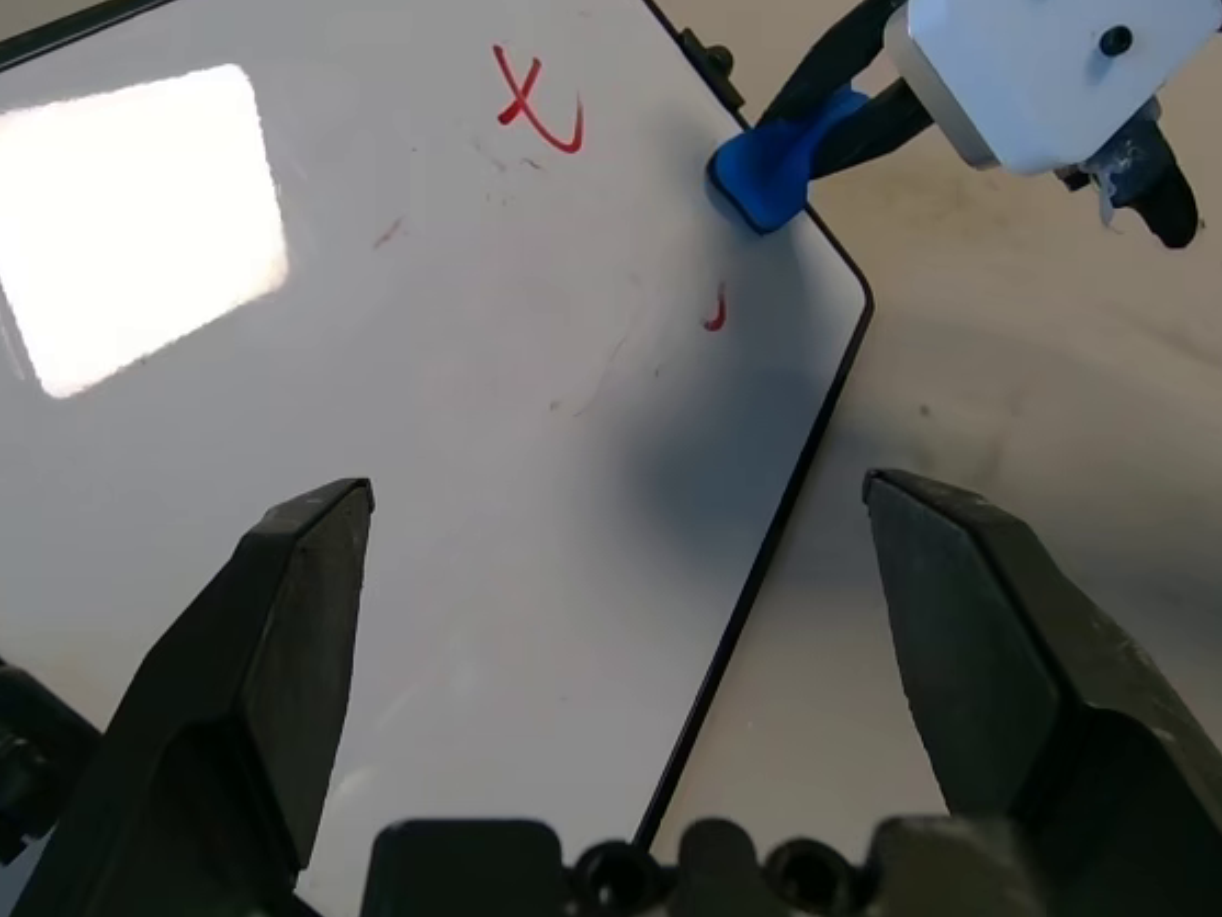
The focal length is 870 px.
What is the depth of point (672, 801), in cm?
19.8
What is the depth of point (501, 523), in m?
0.194
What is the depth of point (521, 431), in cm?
20.7
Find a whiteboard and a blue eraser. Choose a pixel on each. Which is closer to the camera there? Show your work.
Whiteboard: at (255, 246), depth ≈ 18.0 cm
Blue eraser: at (762, 170), depth ≈ 28.8 cm
Compare the depths: 18.0 < 28.8
Closer: whiteboard
